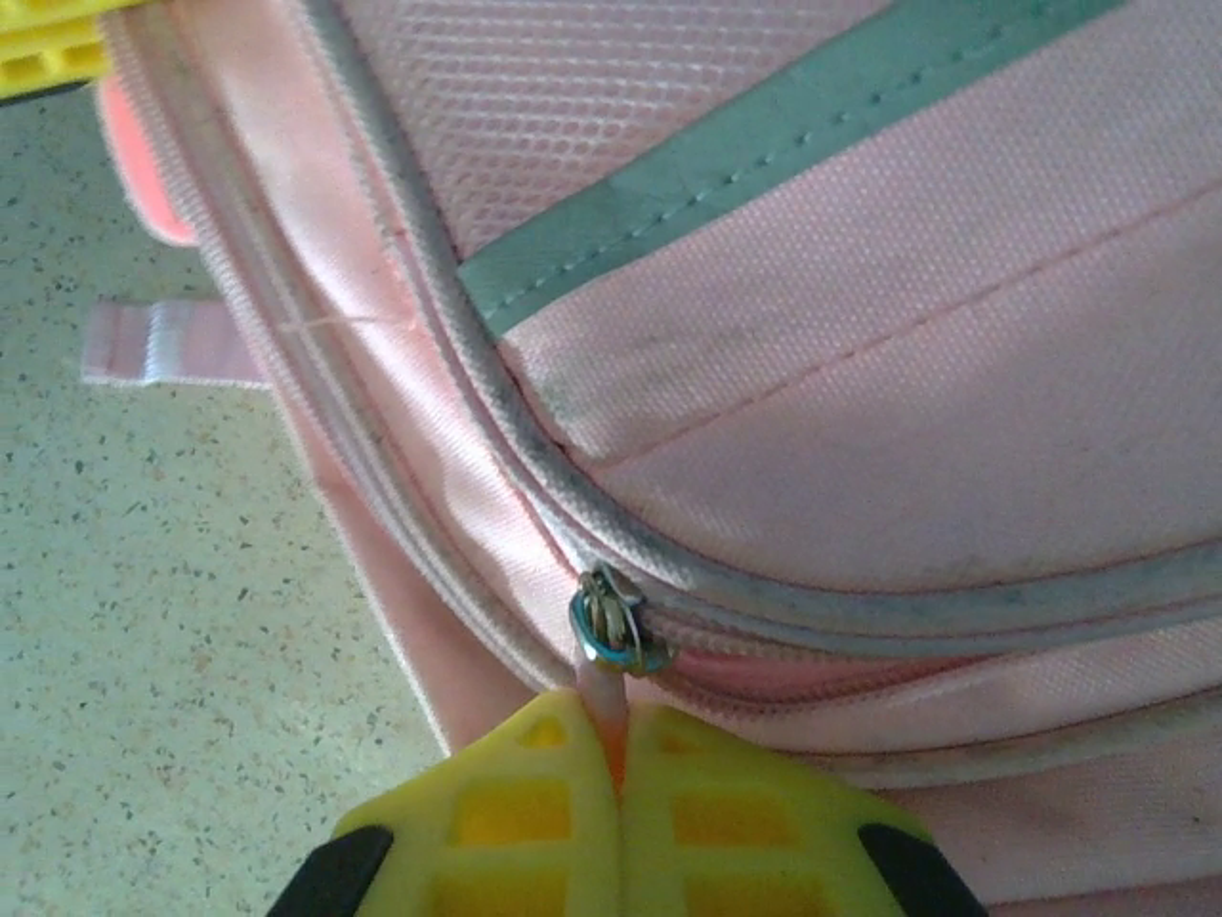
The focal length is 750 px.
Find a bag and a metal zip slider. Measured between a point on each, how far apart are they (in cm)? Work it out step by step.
Bag: at (795, 314), depth ≈ 7.4 cm
Metal zip slider: at (604, 606), depth ≈ 9.0 cm
Offset across the image ≈ 3.7 cm
Depth offset = 9.0 - 7.4 = 1.6 cm
Total distance = sqrt(offset across the image^2 + depth offset^2) = sqrt(3.7^2 + 1.6^2) = 4.0 cm
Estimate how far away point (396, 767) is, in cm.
20.8
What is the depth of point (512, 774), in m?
0.073
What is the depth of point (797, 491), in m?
0.081
